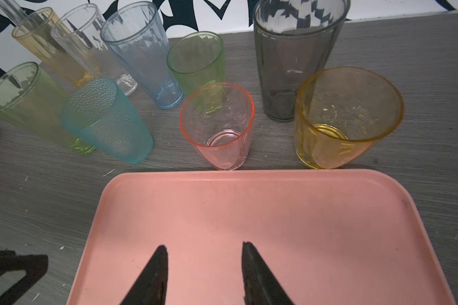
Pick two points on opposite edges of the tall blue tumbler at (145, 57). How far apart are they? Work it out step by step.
Physical size ≈ 7.0 cm
Endpoints: (128, 72), (167, 40)
Size in the image = sqrt((167 - 128)^2 + (72 - 40)^2) = 50 px
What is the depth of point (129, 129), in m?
0.256
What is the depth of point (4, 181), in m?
0.374
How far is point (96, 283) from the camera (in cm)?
24.1
